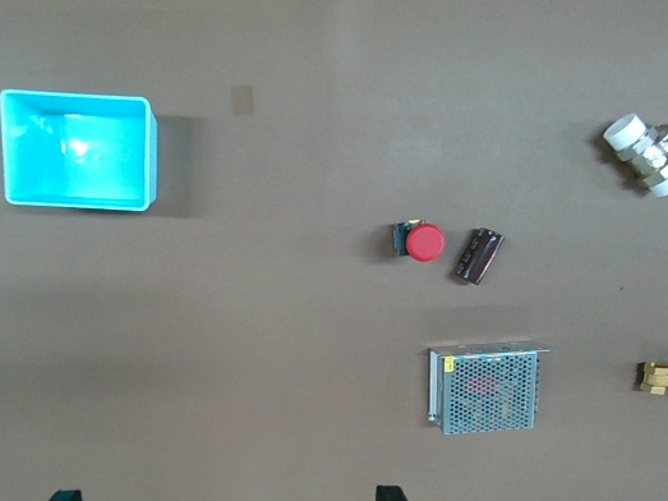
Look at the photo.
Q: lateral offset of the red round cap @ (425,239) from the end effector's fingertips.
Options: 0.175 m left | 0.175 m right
0.175 m right
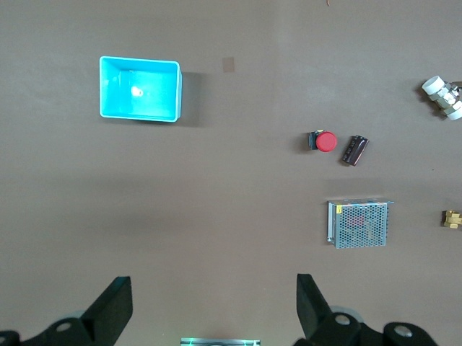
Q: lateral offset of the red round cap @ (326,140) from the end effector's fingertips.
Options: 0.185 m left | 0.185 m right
0.185 m right
